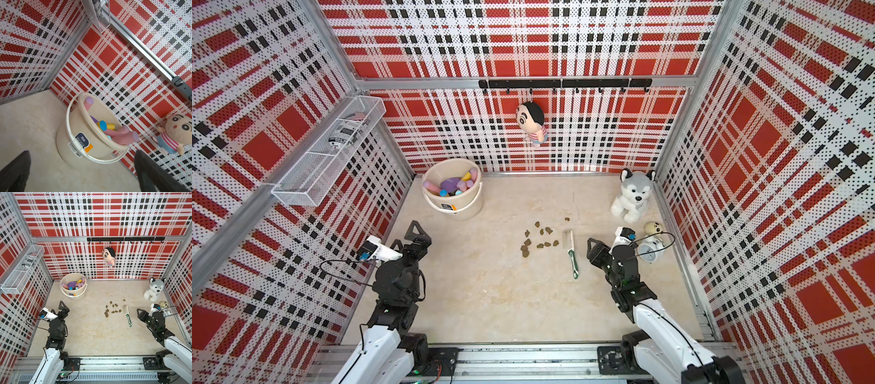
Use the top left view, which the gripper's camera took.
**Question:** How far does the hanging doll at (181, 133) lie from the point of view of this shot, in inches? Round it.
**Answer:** 19 in

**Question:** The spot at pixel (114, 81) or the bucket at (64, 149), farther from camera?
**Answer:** the spot at pixel (114, 81)

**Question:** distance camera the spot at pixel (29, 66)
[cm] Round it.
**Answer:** 39 cm

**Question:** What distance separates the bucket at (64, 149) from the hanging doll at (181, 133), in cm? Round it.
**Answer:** 46 cm

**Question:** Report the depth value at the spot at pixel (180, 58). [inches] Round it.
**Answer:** 20 in

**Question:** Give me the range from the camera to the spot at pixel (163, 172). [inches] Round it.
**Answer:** 3 in

